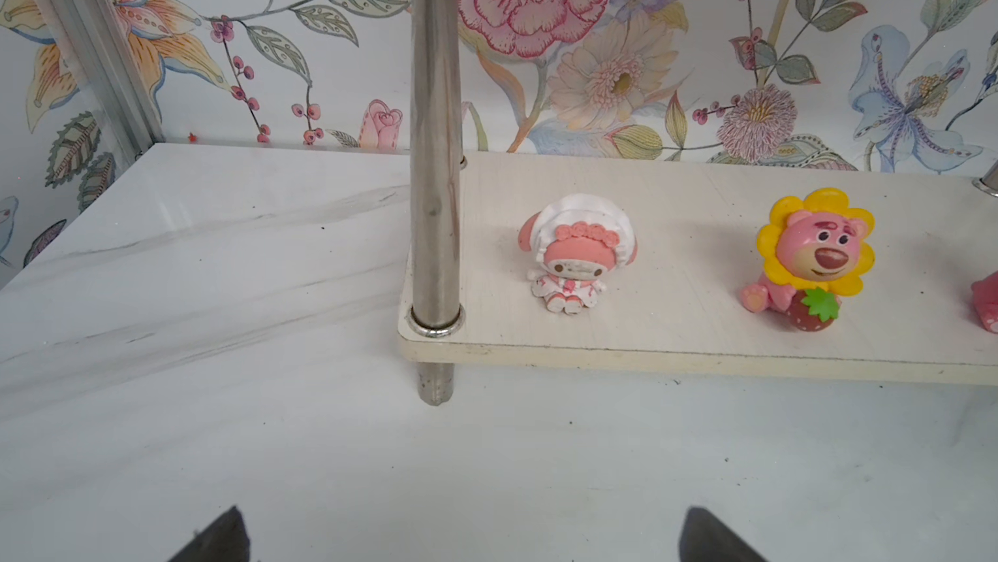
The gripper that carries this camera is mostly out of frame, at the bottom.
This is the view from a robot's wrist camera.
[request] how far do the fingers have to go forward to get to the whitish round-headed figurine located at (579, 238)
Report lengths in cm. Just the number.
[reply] 13.5
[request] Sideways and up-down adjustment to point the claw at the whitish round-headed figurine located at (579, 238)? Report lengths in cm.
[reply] right by 5.4, then up by 1.2
